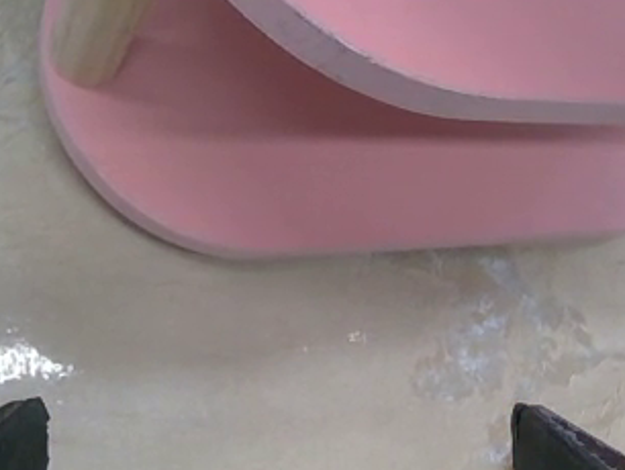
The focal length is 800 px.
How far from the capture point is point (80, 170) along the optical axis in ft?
1.124

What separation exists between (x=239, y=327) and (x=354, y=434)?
7.6 cm

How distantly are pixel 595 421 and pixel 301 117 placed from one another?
0.238 meters

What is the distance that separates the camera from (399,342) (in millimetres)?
402

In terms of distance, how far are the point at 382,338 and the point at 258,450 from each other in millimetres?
87

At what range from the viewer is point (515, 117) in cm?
22.3

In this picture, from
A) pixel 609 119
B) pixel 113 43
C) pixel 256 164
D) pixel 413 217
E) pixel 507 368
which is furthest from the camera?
pixel 507 368

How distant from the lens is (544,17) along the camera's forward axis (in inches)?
8.84

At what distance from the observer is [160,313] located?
0.354 m

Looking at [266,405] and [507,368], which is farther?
[507,368]

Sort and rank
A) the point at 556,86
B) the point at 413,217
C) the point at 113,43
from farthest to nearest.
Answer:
1. the point at 413,217
2. the point at 113,43
3. the point at 556,86

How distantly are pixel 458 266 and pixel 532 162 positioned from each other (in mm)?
69

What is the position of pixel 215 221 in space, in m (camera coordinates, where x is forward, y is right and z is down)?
(0.348, -0.042, -0.005)

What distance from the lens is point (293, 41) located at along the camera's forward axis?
0.654 feet

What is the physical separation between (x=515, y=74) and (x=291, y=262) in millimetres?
194

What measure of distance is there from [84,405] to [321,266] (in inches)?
5.18

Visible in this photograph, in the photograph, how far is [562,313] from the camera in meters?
0.453

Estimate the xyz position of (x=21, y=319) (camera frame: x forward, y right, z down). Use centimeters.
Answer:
(32.9, -12.1, 3.5)

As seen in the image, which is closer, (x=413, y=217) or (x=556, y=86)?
(x=556, y=86)

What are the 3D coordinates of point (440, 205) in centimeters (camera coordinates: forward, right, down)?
(40.0, 6.4, -1.4)

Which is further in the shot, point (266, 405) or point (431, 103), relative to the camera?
point (266, 405)

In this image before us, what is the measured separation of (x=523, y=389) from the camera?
1.400 feet

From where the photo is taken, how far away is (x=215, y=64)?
1.207 ft
